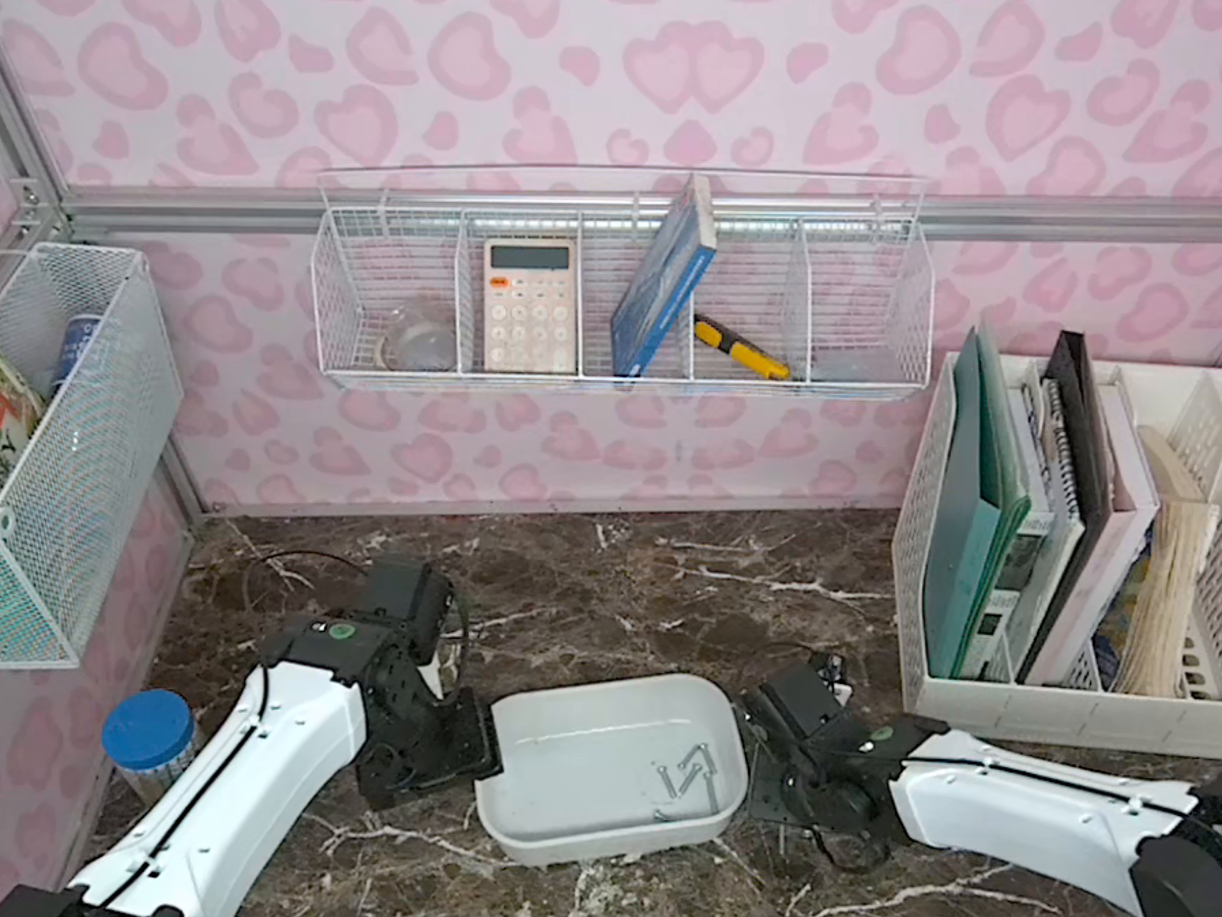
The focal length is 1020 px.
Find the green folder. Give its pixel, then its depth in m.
(974, 521), 0.816 m
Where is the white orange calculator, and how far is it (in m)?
(529, 285), 0.967 m
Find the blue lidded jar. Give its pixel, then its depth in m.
(135, 722), 0.810 m
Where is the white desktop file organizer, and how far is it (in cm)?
(1087, 544), 83.1 cm
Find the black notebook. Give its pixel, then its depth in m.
(1070, 371), 0.908 m
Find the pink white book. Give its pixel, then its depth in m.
(1128, 526), 0.810 m
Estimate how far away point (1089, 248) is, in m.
1.02
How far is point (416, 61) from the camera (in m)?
0.89
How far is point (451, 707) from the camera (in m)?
0.78
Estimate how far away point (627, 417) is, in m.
1.19
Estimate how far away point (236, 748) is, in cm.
53.3
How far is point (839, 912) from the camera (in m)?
0.91
